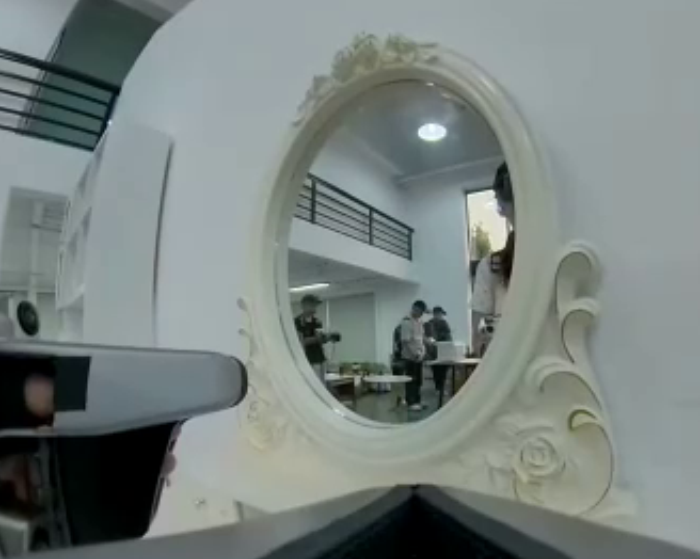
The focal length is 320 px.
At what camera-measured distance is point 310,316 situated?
0.580 meters

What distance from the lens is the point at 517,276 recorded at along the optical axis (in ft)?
1.061

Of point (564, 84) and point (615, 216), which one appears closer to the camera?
point (615, 216)

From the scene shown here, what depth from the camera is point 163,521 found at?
46.5 cm

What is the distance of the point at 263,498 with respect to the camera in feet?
1.336

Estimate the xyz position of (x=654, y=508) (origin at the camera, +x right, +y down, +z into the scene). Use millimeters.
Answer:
(319, 242, 196)

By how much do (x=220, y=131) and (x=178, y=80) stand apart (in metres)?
0.834

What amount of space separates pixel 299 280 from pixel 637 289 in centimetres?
52.6

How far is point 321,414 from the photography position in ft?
1.613

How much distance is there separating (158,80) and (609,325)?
2.339 metres

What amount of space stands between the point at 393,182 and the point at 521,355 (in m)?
0.326

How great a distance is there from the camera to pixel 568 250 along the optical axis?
0.286 meters

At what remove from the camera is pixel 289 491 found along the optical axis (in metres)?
0.438

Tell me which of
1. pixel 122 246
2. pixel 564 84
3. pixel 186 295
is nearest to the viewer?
pixel 564 84

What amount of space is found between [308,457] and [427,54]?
2.200ft

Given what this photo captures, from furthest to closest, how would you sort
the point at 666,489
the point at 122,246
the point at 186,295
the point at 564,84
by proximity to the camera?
the point at 122,246, the point at 186,295, the point at 564,84, the point at 666,489

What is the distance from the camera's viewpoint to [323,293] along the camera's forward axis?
0.568 m

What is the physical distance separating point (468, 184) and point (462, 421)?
1.009 ft

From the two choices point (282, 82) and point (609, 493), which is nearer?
point (609, 493)

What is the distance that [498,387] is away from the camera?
316mm

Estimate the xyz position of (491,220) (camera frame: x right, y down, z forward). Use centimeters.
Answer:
(17.5, -7.8, 38.1)

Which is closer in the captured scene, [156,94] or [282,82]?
[282,82]

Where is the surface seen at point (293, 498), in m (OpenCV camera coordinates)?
(-0.094, 0.312, 0.411)
